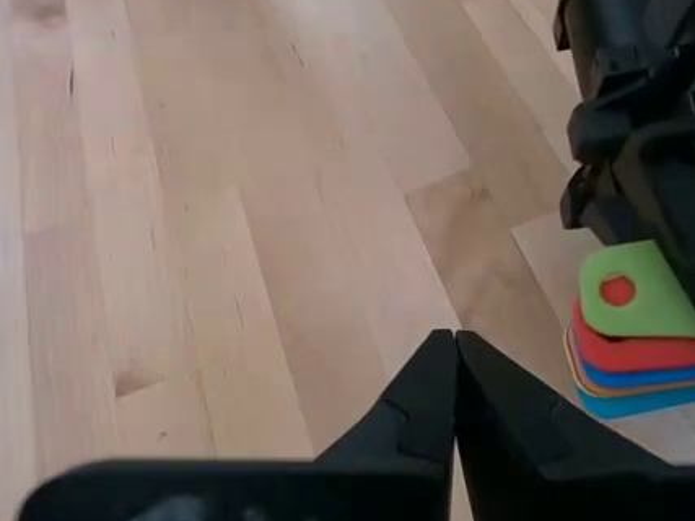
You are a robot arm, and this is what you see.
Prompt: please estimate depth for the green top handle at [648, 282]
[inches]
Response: 5.7 inches

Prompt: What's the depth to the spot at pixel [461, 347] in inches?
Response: 3.7 inches

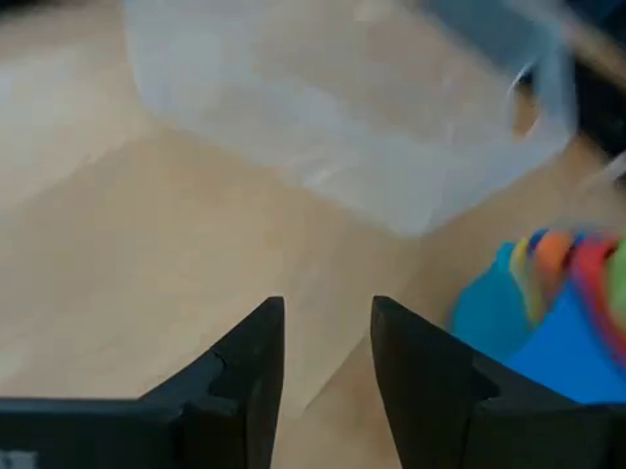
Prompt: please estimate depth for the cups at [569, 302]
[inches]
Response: 5.8 inches

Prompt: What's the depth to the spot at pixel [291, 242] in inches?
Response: 7.9 inches

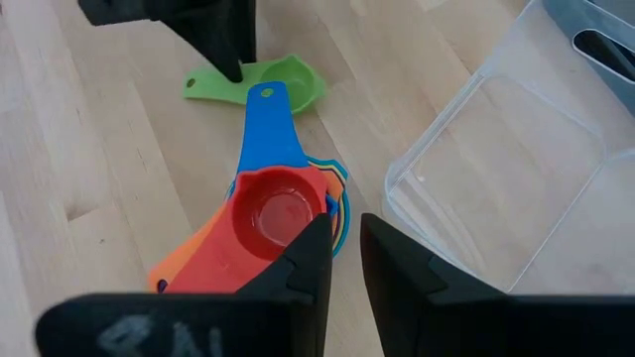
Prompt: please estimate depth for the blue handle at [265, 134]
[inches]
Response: 8.4 inches

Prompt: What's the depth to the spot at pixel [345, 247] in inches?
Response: 10.2 inches

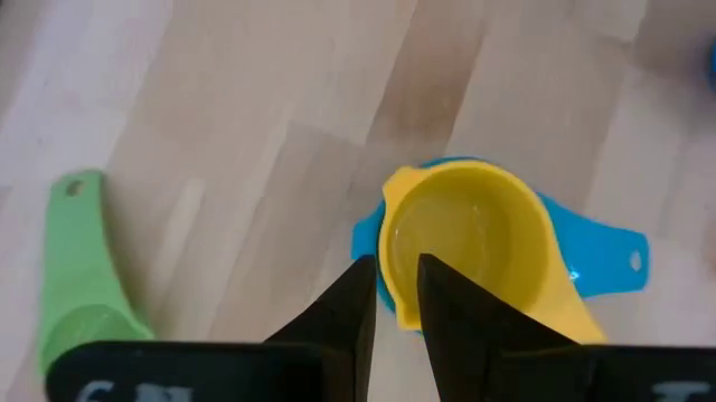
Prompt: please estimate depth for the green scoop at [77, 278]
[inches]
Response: 7.4 inches

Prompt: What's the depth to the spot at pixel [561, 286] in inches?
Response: 6.4 inches

